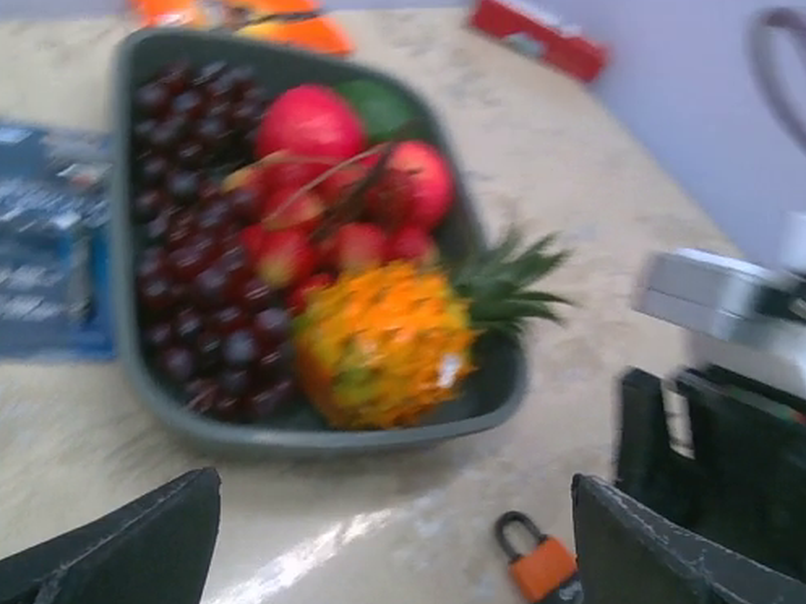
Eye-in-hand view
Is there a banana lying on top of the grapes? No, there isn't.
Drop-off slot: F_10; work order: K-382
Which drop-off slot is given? The drop-off slot is F_10.
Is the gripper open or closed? The gripper is open.
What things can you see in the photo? A grey bin of fruit, a padlock, a blue package and some blurry items
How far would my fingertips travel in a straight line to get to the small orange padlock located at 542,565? 11.0 in.
